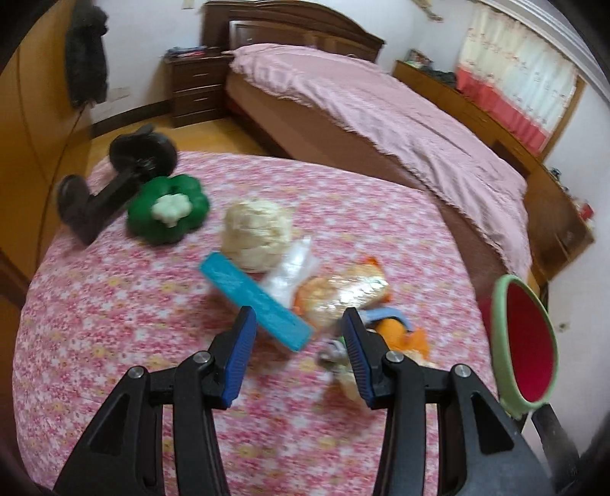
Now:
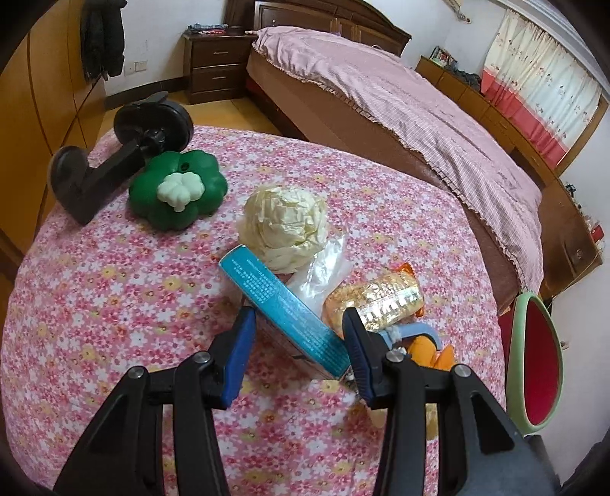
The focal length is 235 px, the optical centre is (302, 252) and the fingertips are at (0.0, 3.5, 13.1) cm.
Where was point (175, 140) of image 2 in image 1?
[163, 166]
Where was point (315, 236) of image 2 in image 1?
[282, 237]
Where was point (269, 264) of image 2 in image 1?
[245, 265]
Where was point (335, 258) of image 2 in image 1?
[303, 255]
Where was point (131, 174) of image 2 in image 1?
[128, 199]
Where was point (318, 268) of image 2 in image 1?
[287, 264]
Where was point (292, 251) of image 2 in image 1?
[262, 250]
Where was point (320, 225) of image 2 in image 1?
[285, 228]
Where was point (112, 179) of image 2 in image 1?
[111, 203]
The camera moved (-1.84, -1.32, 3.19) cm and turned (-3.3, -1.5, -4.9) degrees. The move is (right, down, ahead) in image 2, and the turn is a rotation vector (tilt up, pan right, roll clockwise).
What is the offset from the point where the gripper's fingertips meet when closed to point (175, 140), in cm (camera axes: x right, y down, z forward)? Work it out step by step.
Same point in image 1: (163, 166)
Lens distortion: too large to triangulate
Estimated depth ~ 19.3 cm
Right of the camera ~ -12.8 cm
Down from the camera ~ -11.3 cm
From the fingertips = (right, down, depth) - fingertips = (-12.8, -11.3, 19.3) - (0.0, 3.5, 13.1) = (-12.8, -14.8, 6.2) cm
Between the fingers? no
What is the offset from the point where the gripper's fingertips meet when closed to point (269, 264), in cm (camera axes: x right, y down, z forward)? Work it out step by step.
Same point in image 1: (245, 265)
Lens distortion: small
Without the rotation = (245, 265) rotated by (3.3, 1.5, 4.9) degrees = (251, 247)
Disparity in x = 251 - 269 = -18 px
Pixels from centre = 251 - 302 = -51 px
Depth = (focal length * move right - pixels from centre * move ahead) / disparity = (235 * (-1.84) - (-51) * 3.19) / (-18) = (-432.4 - (-162.69)) / (-18) = -269.71 / (-18) = 15.0 cm
Right of the camera = (x - centre x) * depth / focal length = (269 - 302) * 15.0 / 235 = -2.1 cm
Down from the camera = (y - centre y) * depth / focal length = (264 - 252) * 15.0 / 235 = 0.8 cm
From the fingertips = (right, down, depth) - fingertips = (-2.1, 0.8, 15.0) - (0.0, 3.5, 13.1) = (-2.1, -2.7, 1.9) cm
Between the fingers? no
